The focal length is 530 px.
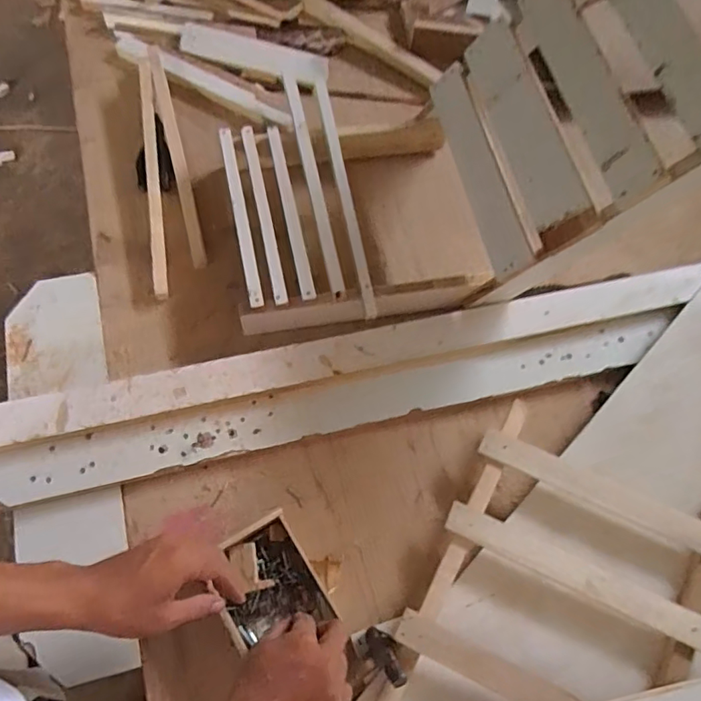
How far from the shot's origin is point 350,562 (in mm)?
594

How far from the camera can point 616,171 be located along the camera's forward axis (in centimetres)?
84.4

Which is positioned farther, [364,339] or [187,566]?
[364,339]

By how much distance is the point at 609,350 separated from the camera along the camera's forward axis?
728 millimetres

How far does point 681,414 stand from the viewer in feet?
2.21

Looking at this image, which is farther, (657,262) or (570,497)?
(657,262)

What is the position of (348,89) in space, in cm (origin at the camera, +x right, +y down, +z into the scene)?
(-0.5, -41.9, 88.7)

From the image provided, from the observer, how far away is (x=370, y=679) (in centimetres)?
53.7

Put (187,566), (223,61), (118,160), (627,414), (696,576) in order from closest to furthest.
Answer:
(187,566) → (696,576) → (627,414) → (118,160) → (223,61)

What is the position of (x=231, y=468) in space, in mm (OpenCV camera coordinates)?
(-142, 142, 623)

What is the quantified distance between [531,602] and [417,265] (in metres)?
0.46

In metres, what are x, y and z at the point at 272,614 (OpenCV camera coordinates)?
(-0.083, 0.282, 0.546)

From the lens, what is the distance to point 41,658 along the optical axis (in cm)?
52.1

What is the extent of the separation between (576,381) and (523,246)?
0.19 meters

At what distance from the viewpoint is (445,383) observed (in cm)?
67.7

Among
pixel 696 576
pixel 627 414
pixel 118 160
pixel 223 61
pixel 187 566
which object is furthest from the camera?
pixel 223 61

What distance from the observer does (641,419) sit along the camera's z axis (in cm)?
66.5

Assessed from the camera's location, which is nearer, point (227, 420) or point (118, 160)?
point (227, 420)

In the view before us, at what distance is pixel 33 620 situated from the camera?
0.38m

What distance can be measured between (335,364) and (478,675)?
37.2cm

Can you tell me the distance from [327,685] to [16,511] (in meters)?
0.40

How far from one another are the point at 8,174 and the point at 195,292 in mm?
1376

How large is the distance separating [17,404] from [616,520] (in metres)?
0.70
